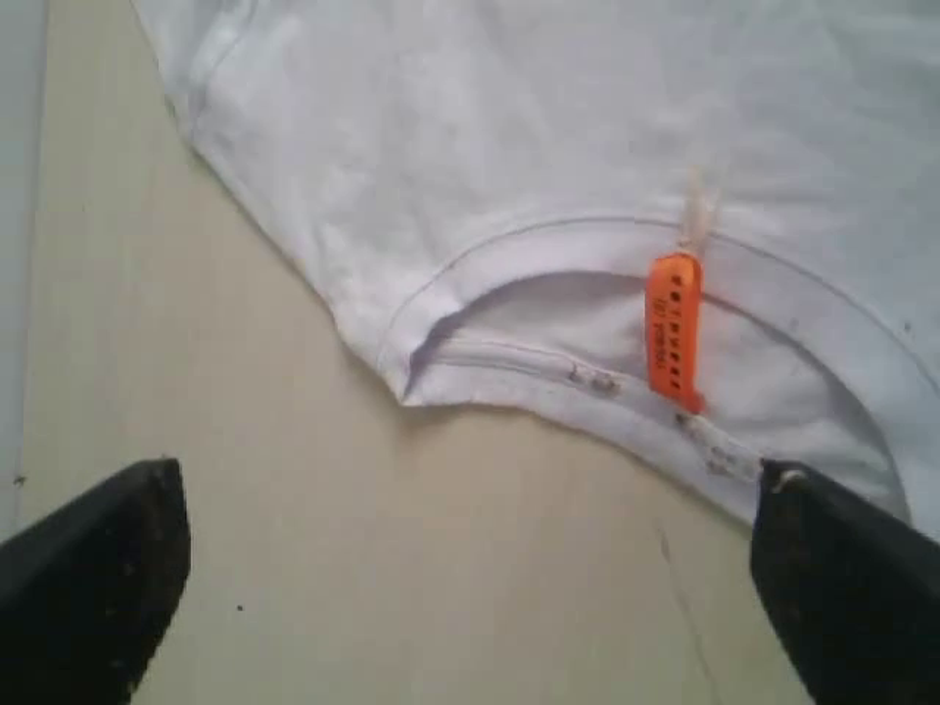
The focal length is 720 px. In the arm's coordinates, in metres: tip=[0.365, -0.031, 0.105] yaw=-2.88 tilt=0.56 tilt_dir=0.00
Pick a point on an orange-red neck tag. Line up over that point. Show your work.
Orange-red neck tag: pixel (674, 331)
Where the gripper would land: (675, 354)
Offset right in the image ≈ 0.000 m
Offset up in the image ≈ 0.007 m
Image right, in the arm's axes = (cos(yaw), sin(yaw)) = (cos(-2.88), sin(-2.88)) = (-0.966, -0.259)
Image up, in the arm's axes = (-sin(yaw), cos(yaw)) = (0.259, -0.966)
Move = offset right × image right + offset up × image up = 0.000 × (-0.966, -0.259) + 0.007 × (0.259, -0.966) = (0.002, -0.007) m
New position = tip + move = (0.365, -0.031) + (0.002, -0.007) = (0.367, -0.038) m
Distance to move = √(0.002² + (-0.007)²) = 0.007 m
Already lined up (within 0.02 m)? 0.007 < 0.02, so yes
